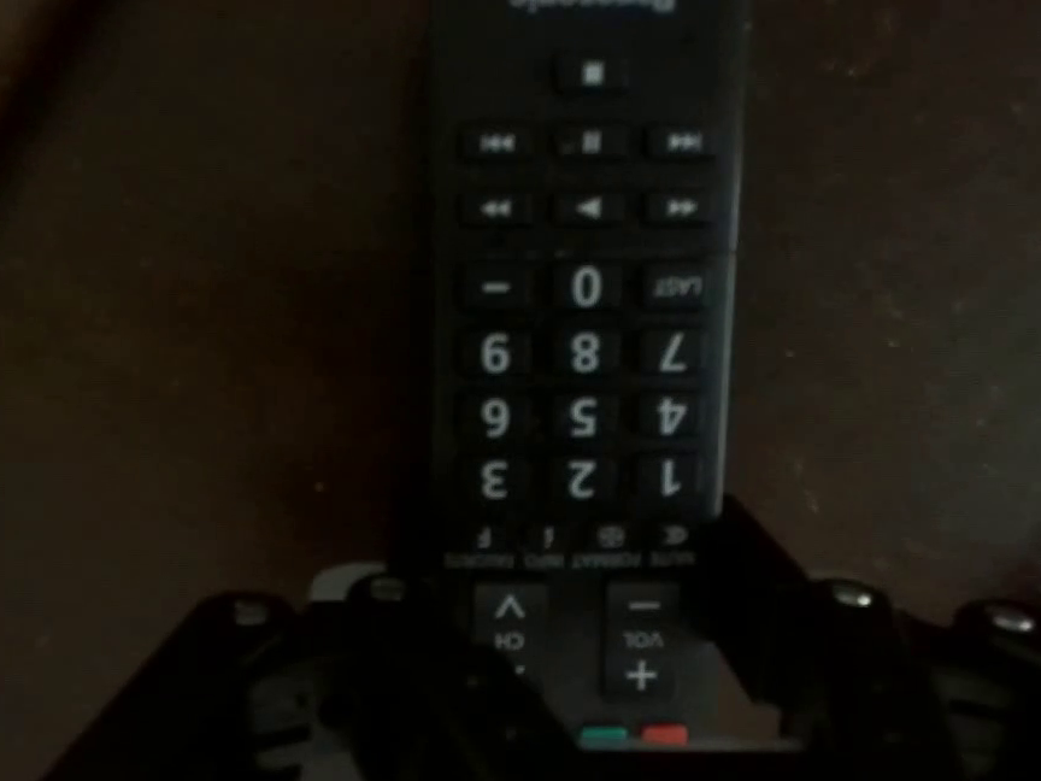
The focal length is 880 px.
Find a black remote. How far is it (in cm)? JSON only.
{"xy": [586, 88], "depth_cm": 13.7}
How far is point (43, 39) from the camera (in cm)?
15.9
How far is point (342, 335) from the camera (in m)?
0.175
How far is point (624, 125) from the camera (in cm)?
13.7
